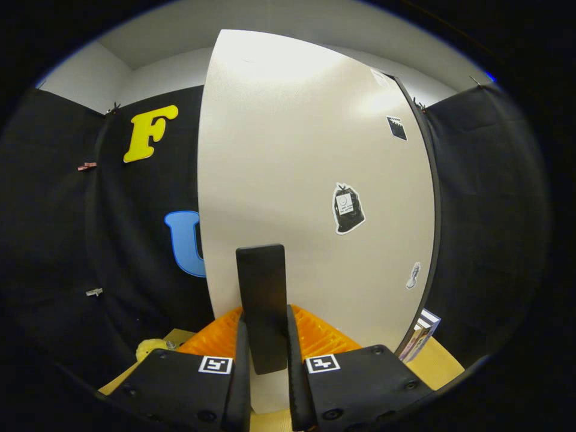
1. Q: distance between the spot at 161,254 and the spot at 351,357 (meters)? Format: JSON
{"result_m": 0.780}
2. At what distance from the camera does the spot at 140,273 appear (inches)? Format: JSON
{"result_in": 23.9}
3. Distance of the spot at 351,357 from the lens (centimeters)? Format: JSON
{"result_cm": 6.0}
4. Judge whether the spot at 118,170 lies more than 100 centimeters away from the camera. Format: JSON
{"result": false}
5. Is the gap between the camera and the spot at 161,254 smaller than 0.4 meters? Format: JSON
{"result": false}
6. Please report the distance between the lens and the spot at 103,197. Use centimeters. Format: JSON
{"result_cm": 56.2}
